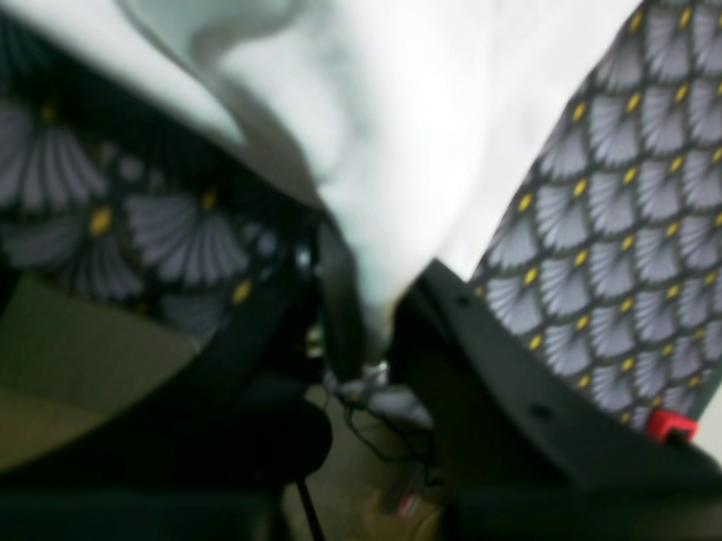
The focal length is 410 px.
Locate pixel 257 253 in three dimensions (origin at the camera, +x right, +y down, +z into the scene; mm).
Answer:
(-31, -5, 123)

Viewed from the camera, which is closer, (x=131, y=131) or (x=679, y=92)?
(x=131, y=131)

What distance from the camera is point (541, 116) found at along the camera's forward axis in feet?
0.436

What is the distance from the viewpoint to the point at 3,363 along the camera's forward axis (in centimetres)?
74.1

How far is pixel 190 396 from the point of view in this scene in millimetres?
61

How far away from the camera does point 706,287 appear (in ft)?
0.655

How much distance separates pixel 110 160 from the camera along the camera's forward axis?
10.4cm

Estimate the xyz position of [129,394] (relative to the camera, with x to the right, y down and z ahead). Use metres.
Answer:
(-0.464, 0.250, 0.831)

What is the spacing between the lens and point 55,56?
0.315 feet

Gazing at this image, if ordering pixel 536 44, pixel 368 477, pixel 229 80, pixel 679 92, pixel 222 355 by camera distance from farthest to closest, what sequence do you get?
1. pixel 368 477
2. pixel 679 92
3. pixel 536 44
4. pixel 229 80
5. pixel 222 355

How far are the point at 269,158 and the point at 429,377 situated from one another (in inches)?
2.65

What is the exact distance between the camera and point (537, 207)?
156 mm

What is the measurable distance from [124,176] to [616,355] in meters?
0.208

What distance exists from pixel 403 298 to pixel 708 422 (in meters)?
0.260

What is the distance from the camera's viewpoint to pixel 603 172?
163 mm

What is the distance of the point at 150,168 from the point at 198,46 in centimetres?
3.4

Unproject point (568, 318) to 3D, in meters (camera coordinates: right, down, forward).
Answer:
(0.088, 0.020, 0.174)

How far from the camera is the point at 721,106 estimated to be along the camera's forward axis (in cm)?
17.6

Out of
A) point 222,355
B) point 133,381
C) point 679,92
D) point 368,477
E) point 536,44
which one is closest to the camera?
point 222,355

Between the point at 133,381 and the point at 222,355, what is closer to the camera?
the point at 222,355

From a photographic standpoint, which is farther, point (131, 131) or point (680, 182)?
point (680, 182)

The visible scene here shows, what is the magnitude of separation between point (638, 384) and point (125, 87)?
0.786 ft

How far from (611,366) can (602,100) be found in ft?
0.387
